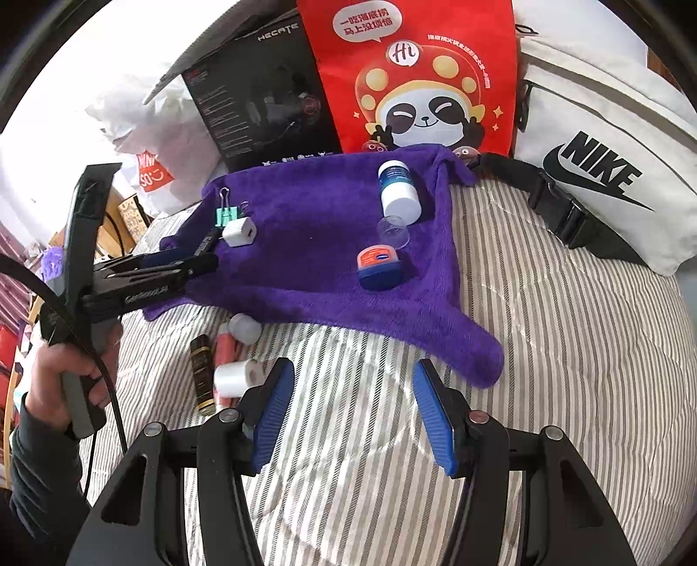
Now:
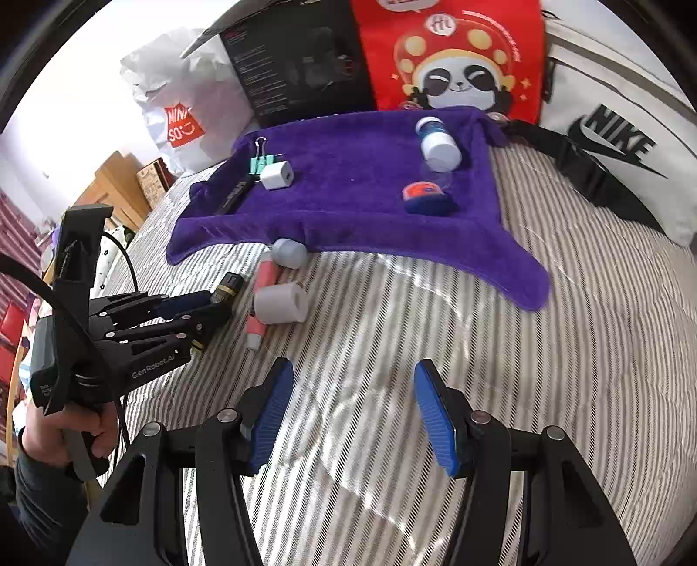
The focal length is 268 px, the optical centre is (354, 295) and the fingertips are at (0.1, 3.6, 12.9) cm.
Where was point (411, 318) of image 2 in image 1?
[360, 396]
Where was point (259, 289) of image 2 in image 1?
[218, 366]
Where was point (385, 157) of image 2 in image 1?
[346, 209]
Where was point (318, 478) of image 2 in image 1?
[282, 531]
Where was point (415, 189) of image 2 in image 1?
[369, 256]
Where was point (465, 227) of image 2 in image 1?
[413, 310]
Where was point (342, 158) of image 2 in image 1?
[304, 209]
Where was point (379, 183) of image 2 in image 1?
[337, 243]
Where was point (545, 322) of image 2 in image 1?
[496, 400]
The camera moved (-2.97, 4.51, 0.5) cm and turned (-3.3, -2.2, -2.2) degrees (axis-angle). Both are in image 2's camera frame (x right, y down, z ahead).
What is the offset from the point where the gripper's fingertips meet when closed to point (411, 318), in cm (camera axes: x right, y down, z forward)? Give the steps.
In image 1: (360, 396)
Lens distortion: too large to triangulate
Estimated depth ≈ 17.7 cm
Right of the camera ≈ 3.9 cm
Down from the camera ≈ 1.6 cm
From the fingertips = (right, down, depth) - fingertips = (3.9, 1.6, 17.7) - (0.1, 3.6, 12.9) = (3.8, -2.0, 4.8) cm
Is that point where the fingertips would close? no
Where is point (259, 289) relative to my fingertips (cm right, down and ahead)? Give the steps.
In image 1: (218, 366)
Lens distortion: too large to triangulate
Estimated depth ≈ 18.8 cm
Right of the camera ≈ -6.9 cm
Down from the camera ≈ -0.4 cm
From the fingertips = (right, down, depth) - fingertips = (-6.9, -0.4, 18.8) - (0.1, 3.6, 12.9) = (-7.0, -4.0, 5.9) cm
Is that point where the fingertips would close? no
